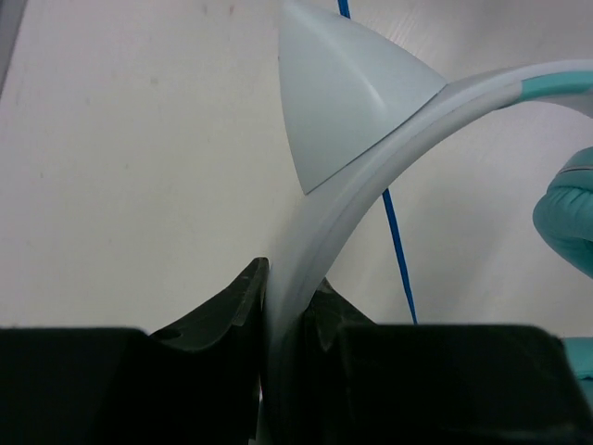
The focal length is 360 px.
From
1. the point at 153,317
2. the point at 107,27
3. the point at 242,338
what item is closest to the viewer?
the point at 242,338

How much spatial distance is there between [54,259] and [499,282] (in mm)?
511

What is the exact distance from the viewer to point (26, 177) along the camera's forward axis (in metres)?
0.418

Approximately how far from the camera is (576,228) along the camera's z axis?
0.122 metres

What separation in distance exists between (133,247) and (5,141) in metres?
0.191

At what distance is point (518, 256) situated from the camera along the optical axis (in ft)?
1.192

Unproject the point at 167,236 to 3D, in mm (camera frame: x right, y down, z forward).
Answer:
(-149, 11, 410)

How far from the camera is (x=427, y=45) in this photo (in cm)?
33.3

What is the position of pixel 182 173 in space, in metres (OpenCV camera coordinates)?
(-0.127, -0.058, 0.391)

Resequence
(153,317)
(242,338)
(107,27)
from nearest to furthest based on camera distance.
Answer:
1. (242,338)
2. (107,27)
3. (153,317)

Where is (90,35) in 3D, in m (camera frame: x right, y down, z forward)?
(-0.217, -0.200, 0.372)

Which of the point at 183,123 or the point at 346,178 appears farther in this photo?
the point at 183,123

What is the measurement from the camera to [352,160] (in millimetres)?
95

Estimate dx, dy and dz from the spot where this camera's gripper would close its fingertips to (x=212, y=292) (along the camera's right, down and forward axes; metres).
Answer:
(-0.094, 0.059, 0.268)

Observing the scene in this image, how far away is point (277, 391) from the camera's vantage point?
9.4 centimetres

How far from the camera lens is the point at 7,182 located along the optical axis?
423mm

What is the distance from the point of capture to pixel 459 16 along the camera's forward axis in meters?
0.324

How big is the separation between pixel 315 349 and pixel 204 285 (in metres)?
0.395

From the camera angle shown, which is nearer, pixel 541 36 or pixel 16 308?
pixel 541 36

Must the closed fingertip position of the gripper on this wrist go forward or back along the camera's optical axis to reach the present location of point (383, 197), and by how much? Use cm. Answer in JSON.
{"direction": "forward", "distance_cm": 22.0}

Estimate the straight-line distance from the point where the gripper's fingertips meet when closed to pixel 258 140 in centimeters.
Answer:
25.0

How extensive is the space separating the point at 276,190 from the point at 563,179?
0.282m

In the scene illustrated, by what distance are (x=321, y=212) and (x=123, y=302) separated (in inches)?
16.49

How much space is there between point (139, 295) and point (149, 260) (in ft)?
0.155

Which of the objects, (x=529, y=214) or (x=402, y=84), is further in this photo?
(x=529, y=214)

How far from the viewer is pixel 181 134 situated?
0.382 m

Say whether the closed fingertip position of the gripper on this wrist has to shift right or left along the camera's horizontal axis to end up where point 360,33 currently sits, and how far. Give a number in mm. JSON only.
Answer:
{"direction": "right", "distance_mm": 23}
